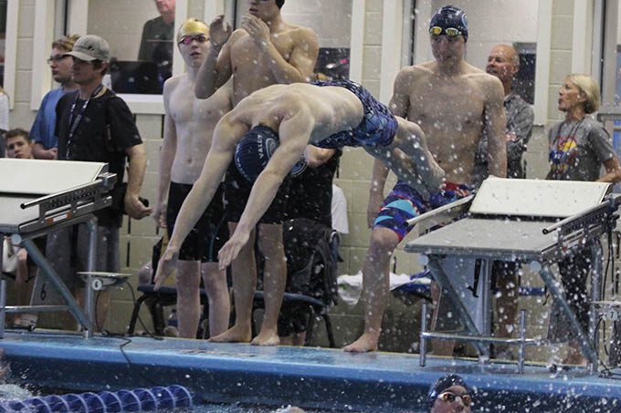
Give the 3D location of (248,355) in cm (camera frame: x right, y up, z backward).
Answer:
(-30, -72, -1351)

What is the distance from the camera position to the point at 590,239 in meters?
13.5

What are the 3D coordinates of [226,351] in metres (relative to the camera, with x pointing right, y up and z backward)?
(-0.42, -0.72, -13.78)

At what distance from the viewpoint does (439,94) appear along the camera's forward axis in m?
14.8

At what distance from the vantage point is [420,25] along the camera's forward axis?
19.4 m

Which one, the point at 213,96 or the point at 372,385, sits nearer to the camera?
the point at 372,385

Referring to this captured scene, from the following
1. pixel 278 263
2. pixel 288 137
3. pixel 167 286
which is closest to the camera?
pixel 288 137

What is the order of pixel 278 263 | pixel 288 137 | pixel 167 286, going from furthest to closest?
pixel 167 286, pixel 278 263, pixel 288 137

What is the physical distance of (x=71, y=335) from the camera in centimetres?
1507

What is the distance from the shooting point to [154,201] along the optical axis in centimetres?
1991

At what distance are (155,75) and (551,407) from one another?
8388 mm

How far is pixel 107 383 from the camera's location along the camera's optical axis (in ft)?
45.4

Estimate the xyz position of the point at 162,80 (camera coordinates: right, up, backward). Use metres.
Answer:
(-1.08, 0.91, -20.28)

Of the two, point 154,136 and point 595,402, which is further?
point 154,136

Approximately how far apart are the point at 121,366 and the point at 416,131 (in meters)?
1.84

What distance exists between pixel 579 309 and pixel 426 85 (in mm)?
1683

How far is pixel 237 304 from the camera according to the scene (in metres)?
14.8

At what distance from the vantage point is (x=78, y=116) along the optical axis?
52.8 feet

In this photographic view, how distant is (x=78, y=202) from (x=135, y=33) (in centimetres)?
586

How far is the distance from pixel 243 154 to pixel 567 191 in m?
2.55

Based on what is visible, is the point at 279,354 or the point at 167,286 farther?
the point at 167,286

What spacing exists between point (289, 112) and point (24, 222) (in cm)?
263

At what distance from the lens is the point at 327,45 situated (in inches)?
783
